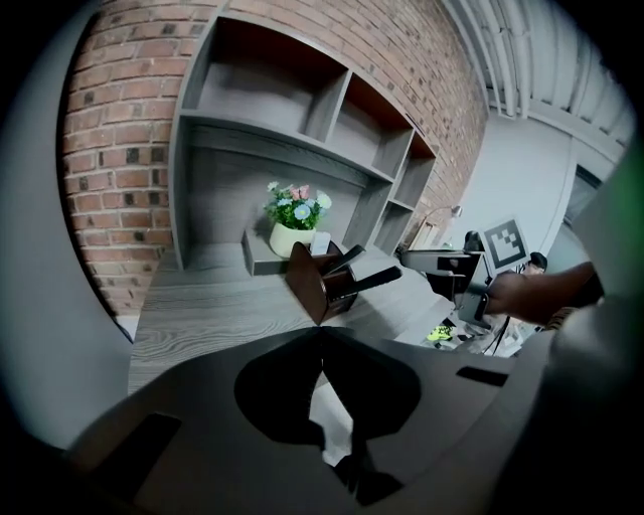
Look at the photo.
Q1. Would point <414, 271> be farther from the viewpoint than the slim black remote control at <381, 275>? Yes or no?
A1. Yes.

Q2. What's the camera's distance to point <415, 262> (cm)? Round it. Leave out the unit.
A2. 22

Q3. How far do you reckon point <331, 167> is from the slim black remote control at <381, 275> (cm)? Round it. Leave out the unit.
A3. 40

